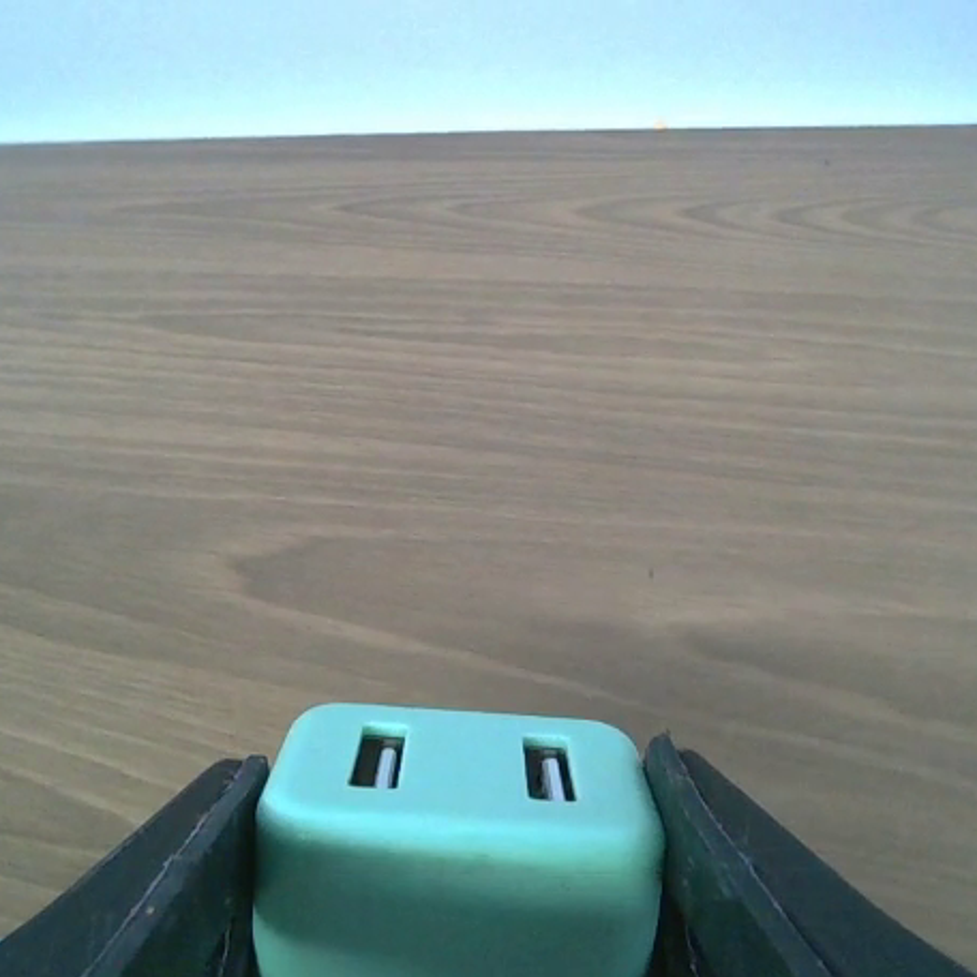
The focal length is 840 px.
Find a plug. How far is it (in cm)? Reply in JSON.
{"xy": [459, 862], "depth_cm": 7.7}
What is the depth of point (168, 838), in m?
0.071
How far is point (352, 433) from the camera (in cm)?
23.8
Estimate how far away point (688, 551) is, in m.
0.195
